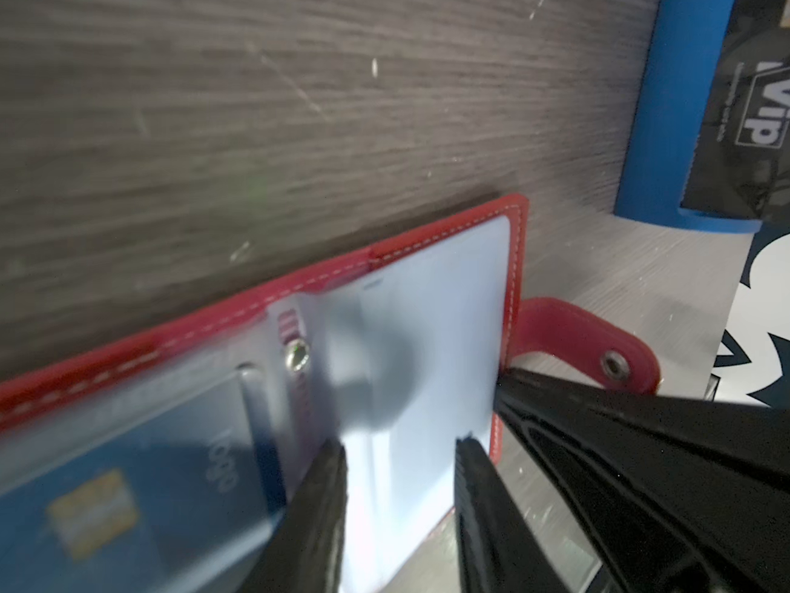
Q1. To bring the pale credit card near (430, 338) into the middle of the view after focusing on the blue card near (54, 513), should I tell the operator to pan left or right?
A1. right

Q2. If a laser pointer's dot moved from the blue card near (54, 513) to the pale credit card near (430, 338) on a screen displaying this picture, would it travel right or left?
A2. right

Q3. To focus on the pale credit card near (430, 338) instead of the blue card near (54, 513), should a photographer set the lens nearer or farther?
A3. farther

